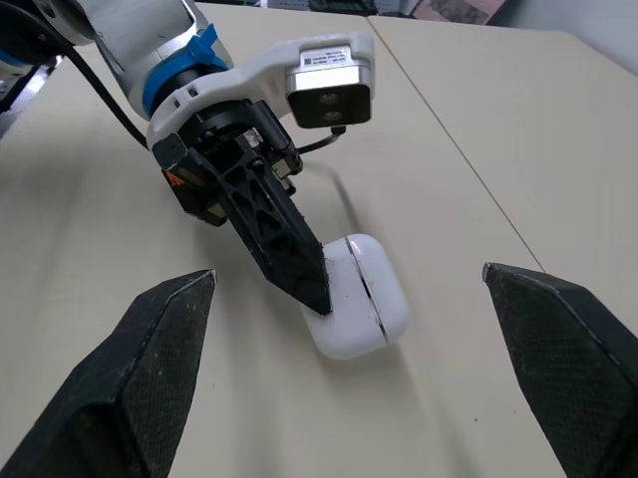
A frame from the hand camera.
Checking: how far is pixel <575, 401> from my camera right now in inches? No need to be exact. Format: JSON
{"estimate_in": 3}
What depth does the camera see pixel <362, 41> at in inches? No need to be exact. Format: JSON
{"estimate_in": 7}
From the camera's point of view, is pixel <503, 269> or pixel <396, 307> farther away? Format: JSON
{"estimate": "pixel <396, 307>"}
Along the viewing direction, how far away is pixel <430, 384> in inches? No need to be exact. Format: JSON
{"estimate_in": 8}
